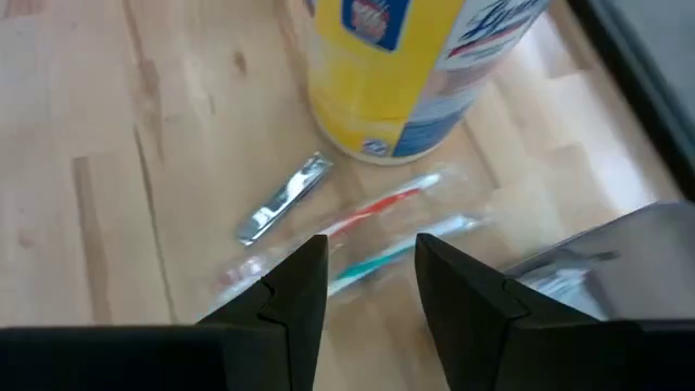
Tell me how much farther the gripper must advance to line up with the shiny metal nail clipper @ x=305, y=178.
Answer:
In the pointing direction, the distance still to close between the jaws and the shiny metal nail clipper is 5.3 in.
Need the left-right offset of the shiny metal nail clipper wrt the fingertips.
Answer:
The left-right offset of the shiny metal nail clipper with respect to the end effector is 1.5 in left.
